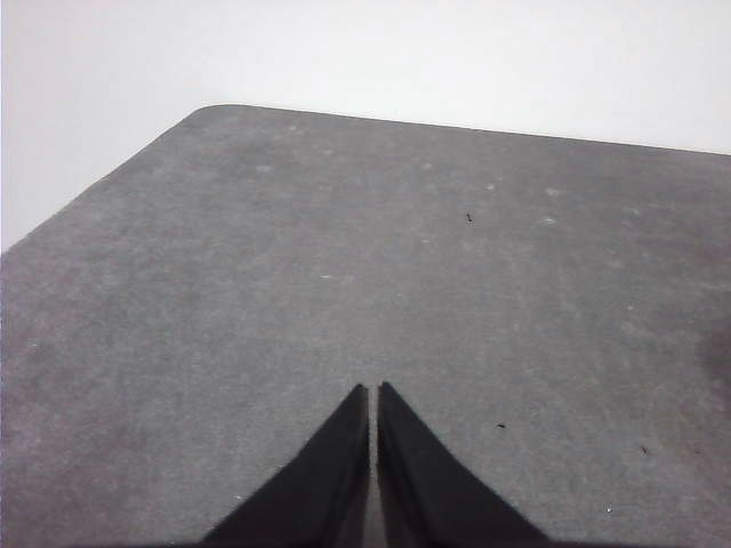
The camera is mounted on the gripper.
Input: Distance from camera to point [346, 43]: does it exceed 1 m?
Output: no
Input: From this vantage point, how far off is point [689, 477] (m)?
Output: 0.254
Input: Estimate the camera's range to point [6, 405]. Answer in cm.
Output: 25.5
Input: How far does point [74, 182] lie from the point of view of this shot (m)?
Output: 0.762
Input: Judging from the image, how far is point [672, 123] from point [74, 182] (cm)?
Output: 83.9
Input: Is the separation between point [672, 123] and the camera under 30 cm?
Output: no
